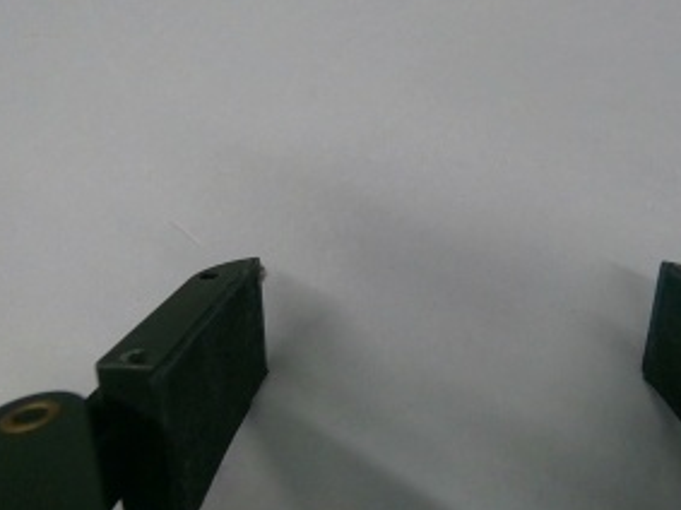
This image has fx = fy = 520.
Question: Under 8 centimeters from the camera, the surface at (54, 164)? Write 1 for yes and 0 for no.
Answer: 0

Question: For the surface at (107, 292) and the surface at (561, 427), which is farther from the camera?
Answer: the surface at (107, 292)

Question: Next: the surface at (179, 465) or the surface at (270, 232), which is closer to the camera?
Answer: the surface at (179, 465)

Question: how far away is the surface at (439, 109) from the camera in this shot
Answer: 13.4 centimeters

Question: How far is the surface at (107, 292) to the surface at (561, 427)?
Answer: 9.6 centimeters

